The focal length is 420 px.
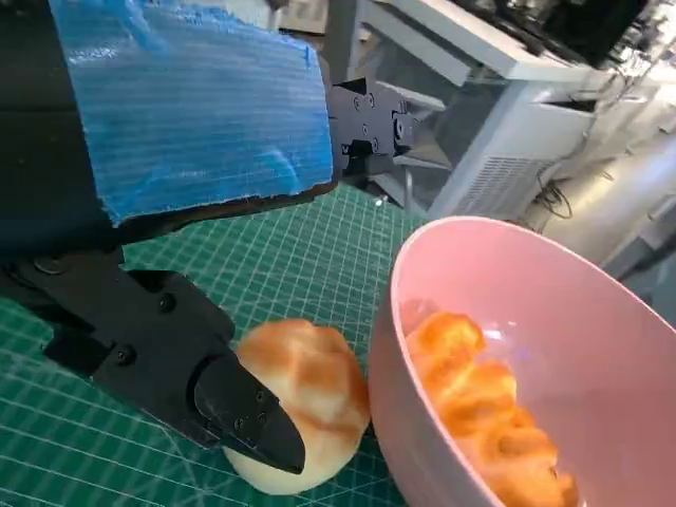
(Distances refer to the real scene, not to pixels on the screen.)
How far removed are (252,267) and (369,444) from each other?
13.4 centimetres

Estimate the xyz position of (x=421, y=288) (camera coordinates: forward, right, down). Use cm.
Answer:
(24.0, 4.9, 1.9)

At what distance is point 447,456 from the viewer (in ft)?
0.419

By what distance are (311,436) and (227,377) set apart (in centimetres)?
9.7

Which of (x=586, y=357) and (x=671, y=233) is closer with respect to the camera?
(x=586, y=357)

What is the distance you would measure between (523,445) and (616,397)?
91 mm

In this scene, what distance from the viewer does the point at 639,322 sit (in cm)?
24.1

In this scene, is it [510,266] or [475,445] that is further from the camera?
[510,266]

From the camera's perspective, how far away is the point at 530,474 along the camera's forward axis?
0.609ft

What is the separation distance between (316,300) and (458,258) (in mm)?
98

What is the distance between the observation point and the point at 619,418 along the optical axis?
23.2cm

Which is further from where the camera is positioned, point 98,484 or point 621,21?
point 621,21

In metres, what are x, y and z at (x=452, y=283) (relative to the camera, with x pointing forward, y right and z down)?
(0.257, 0.072, 0.017)

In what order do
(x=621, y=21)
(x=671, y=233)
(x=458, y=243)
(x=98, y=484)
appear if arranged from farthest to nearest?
(x=621, y=21) → (x=671, y=233) → (x=458, y=243) → (x=98, y=484)

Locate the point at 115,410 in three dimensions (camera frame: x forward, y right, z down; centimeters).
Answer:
(18.5, -9.9, 6.9)

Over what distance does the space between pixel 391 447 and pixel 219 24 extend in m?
0.153

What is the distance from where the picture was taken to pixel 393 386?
0.156 m

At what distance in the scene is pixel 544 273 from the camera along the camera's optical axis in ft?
0.862

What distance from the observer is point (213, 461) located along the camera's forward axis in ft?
0.608

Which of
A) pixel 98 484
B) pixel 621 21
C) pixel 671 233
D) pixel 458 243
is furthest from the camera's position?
pixel 621 21

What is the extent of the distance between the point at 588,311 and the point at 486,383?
10.5 centimetres

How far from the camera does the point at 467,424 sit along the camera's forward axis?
0.632ft

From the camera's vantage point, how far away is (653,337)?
0.235m
